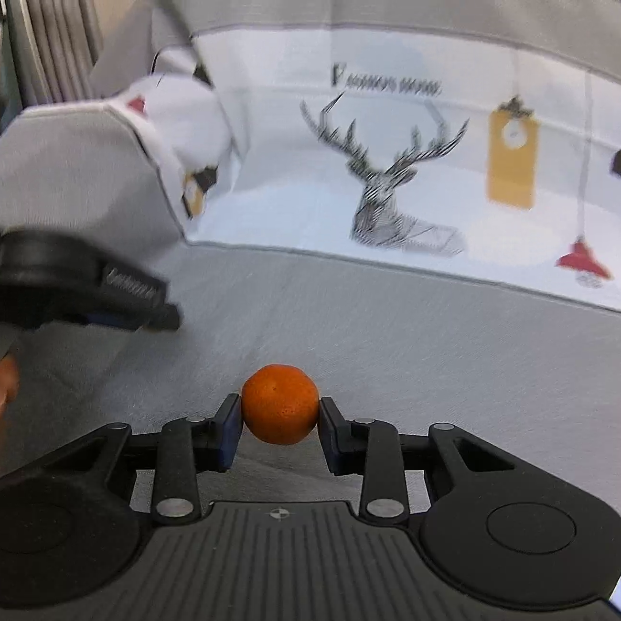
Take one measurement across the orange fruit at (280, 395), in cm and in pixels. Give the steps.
Actual size ≈ 3.3 cm
Edges: (280, 364), (280, 444)
Size in the image = 444 − 364 = 80 px
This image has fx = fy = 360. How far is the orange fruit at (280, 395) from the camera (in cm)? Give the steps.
Depth = focal length × actual size ÷ size in the image = 360 × 3.3 ÷ 80 = 14.8 cm
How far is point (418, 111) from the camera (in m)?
0.330
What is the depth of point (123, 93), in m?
0.354
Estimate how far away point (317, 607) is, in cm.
3.5
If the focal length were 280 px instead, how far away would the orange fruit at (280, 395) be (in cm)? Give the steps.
Depth = focal length × actual size ÷ size in the image = 280 × 3.3 ÷ 80 = 11.6 cm
